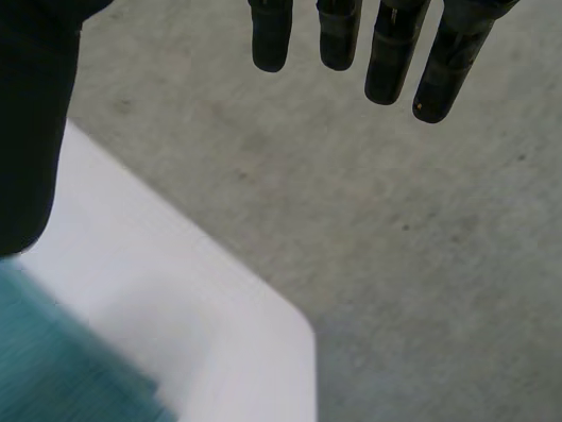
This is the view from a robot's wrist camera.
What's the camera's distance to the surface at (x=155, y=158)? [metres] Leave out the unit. 0.619
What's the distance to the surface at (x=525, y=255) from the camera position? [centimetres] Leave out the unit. 61.8
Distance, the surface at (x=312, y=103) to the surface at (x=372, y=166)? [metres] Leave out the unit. 0.122
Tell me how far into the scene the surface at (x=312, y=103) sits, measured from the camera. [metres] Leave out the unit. 0.583
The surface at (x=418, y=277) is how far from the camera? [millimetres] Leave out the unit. 642
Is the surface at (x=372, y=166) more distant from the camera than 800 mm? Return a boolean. false
